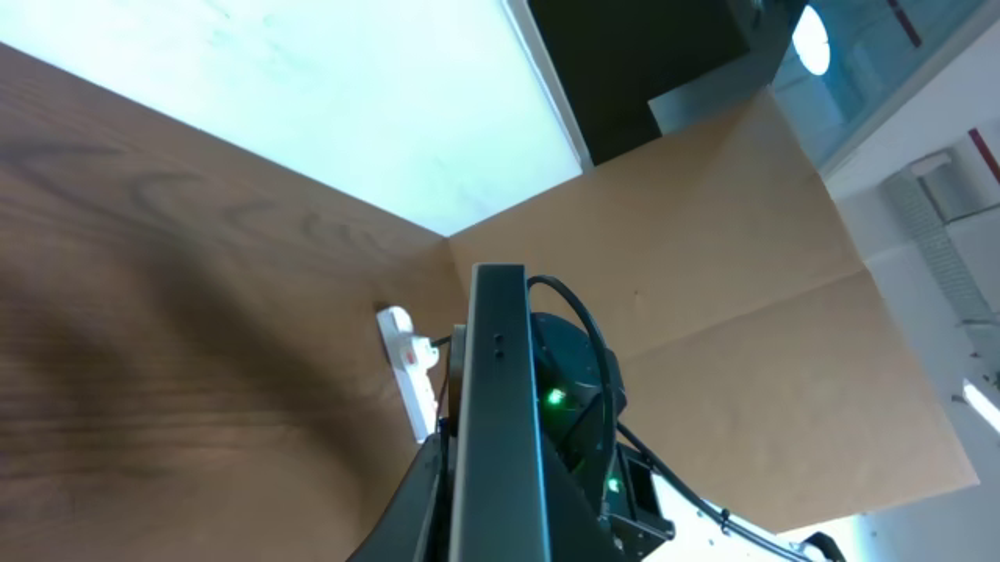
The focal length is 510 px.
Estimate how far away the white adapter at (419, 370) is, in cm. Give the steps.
Actual size ≈ 6.3 cm
Endpoints: (395, 378), (435, 365)
Apparent size = √((435 - 395)² + (378 - 365)²) = 42 px
Depth = focal length · actual size / apparent size = 510 · 6.3 / 42 = 76.5 cm
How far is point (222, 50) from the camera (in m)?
0.475
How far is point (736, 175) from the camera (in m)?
1.009
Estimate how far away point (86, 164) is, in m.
0.417
